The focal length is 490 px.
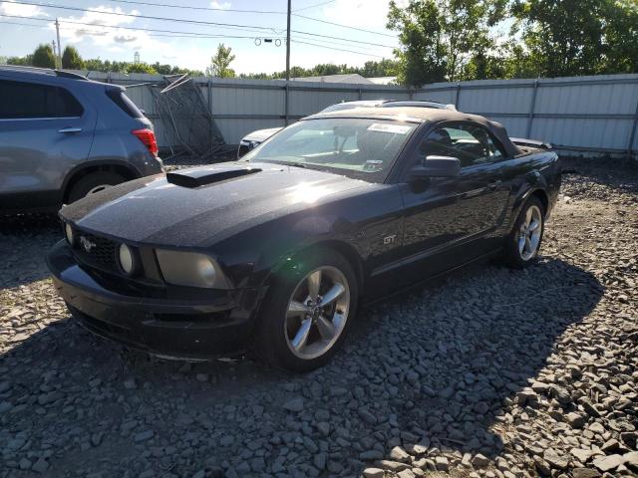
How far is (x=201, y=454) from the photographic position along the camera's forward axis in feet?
7.37

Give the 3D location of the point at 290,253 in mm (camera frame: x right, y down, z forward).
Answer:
(-150, 76, 2617)

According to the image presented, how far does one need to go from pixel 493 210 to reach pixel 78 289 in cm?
331

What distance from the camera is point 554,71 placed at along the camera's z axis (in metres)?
18.7

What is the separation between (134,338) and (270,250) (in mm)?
815

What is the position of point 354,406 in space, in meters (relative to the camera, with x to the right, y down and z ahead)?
(0.19, 0.90, 2.64)

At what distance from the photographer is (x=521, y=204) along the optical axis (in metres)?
4.70

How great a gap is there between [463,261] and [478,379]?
52.8 inches

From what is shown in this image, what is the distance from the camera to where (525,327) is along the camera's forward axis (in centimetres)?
368

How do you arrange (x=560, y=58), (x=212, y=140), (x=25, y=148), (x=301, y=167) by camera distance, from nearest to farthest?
1. (x=301, y=167)
2. (x=25, y=148)
3. (x=212, y=140)
4. (x=560, y=58)

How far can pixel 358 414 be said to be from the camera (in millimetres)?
2578

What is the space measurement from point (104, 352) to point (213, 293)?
1.10 m

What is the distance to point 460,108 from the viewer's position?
1683cm

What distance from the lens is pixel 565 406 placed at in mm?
2764

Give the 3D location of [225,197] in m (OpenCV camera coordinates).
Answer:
(-0.55, -0.24, 2.89)

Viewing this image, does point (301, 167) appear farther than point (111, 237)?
Yes

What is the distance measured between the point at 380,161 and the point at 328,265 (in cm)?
100

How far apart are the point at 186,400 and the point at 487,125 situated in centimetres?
349

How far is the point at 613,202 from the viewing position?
8641 mm

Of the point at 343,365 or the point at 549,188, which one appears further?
the point at 549,188

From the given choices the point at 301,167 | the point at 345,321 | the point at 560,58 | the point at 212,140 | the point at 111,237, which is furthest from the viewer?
the point at 560,58

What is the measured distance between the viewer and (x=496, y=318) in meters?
3.83

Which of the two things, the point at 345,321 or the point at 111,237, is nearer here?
the point at 111,237
